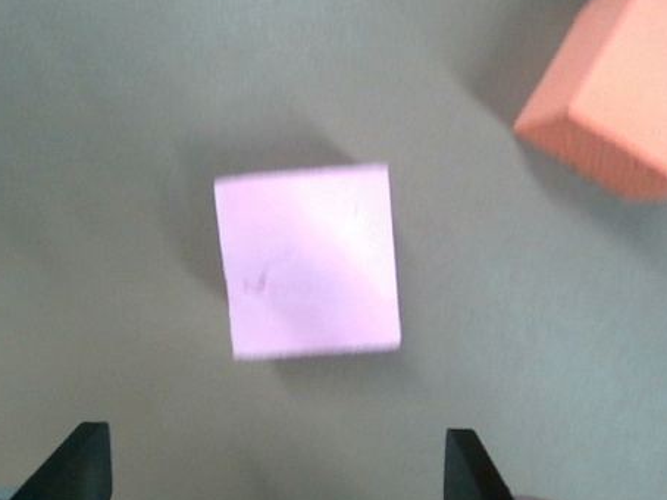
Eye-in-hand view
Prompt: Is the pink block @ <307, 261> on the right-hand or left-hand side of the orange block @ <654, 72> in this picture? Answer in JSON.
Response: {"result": "left"}

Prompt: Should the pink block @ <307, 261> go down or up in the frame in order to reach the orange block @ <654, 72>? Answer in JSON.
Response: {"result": "up"}

